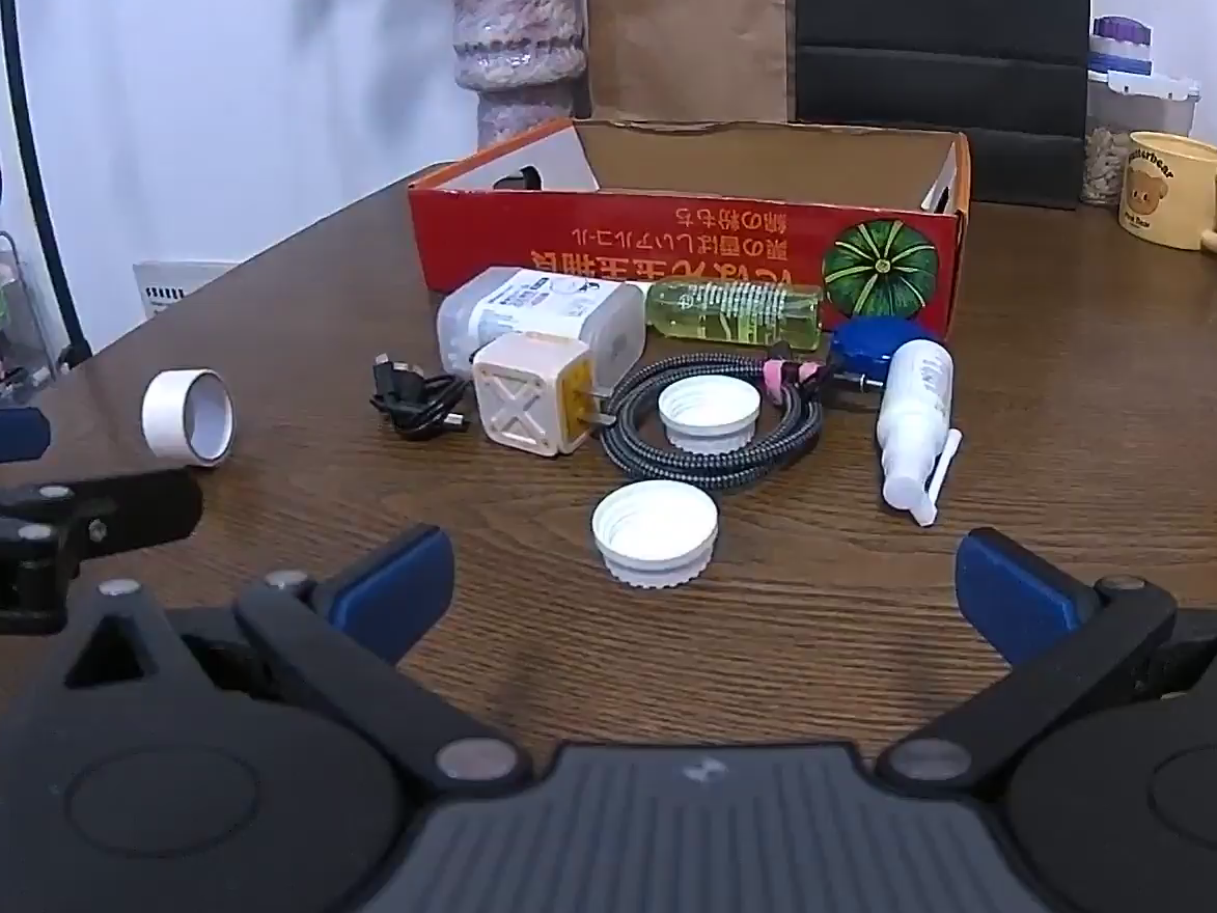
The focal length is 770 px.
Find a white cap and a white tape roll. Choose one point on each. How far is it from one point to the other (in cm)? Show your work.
White cap: at (656, 531), depth: about 24.7 cm
White tape roll: at (184, 409), depth: about 28.4 cm
Difference in the image plane: about 21.7 cm
Depth difference = 28.4 - 24.7 = 3.7 cm
Total distance = sqrt(difference in the image plane^2 + depth difference^2) = sqrt(21.7^2 + 3.7^2) = 22.0 cm
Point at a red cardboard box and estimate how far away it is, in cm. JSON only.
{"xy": [858, 213], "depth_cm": 37.2}
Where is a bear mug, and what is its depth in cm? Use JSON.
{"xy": [1174, 189], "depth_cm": 51.3}
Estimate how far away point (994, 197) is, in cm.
63.4
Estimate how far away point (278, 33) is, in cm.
86.5
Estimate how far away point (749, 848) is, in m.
0.046
